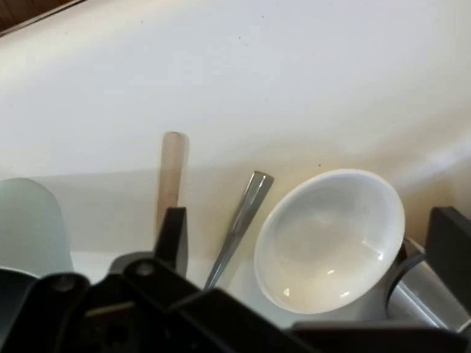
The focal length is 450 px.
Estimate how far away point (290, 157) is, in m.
0.363
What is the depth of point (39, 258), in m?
0.210
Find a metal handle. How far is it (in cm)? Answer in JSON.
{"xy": [260, 181], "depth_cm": 36.1}
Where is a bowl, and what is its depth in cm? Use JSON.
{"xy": [331, 233], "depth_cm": 40.1}
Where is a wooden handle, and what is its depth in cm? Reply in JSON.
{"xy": [174, 141], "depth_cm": 32.8}
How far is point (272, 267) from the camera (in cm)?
39.7
